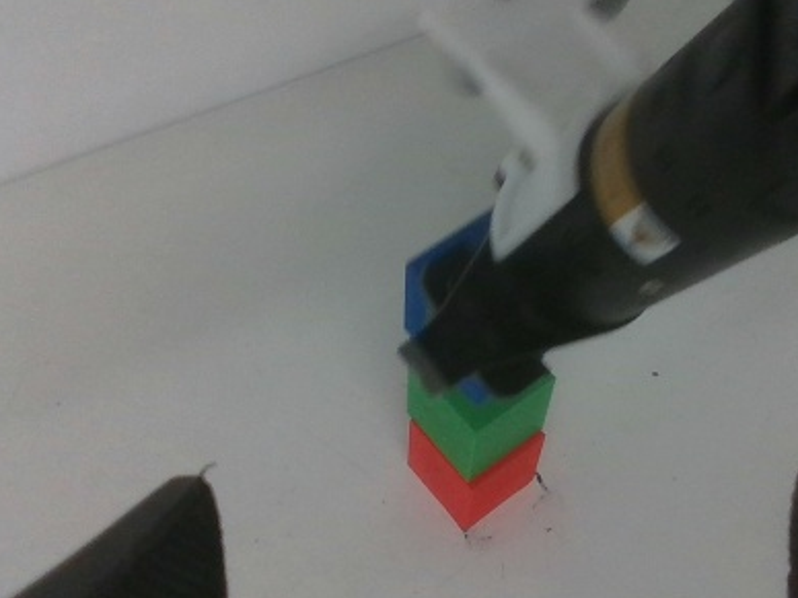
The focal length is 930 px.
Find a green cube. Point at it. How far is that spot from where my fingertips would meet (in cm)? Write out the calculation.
Where the fingertips would meet: pixel (514, 526), depth ≈ 11.9 cm
Green cube: pixel (478, 432), depth ≈ 41.7 cm
Ahead = object depth - fingertip depth = 41.7 - 11.9 = 29.8 cm
Right of the fingertips ≈ -0.7 cm
Down from the fingertips ≈ 3.0 cm
Distance = √(ahead² + right² + down²) = √(29.8² + (-0.7)² + 3.0²) = 30.0 cm
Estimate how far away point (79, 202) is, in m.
0.614
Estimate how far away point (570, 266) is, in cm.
26.6
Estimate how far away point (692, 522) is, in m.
0.500
